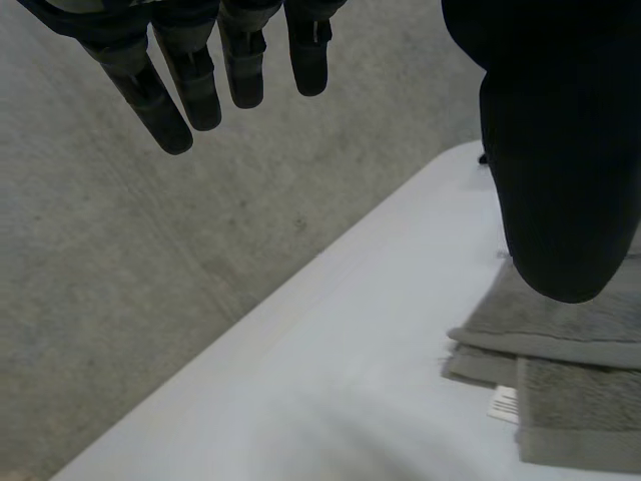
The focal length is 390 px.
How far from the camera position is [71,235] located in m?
0.573

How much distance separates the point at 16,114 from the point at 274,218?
0.412 metres

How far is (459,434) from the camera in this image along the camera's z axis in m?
0.291

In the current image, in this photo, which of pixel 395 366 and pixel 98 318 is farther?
pixel 98 318

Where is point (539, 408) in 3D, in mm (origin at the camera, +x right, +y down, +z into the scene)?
(151, 114, 270)

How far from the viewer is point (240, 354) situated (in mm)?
588

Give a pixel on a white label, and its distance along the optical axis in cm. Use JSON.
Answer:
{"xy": [506, 404], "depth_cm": 29.1}

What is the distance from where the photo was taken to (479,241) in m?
0.510

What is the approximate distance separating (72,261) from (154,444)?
28.8 cm

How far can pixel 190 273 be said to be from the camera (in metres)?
0.666

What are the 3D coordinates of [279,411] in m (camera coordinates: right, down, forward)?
(-0.045, 0.181, 0.424)

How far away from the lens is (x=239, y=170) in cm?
70.0

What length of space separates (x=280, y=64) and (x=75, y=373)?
0.618m

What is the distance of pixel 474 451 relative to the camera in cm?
27.3

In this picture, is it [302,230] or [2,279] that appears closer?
[2,279]

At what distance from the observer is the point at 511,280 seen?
40.2 cm

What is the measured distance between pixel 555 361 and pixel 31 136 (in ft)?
2.222
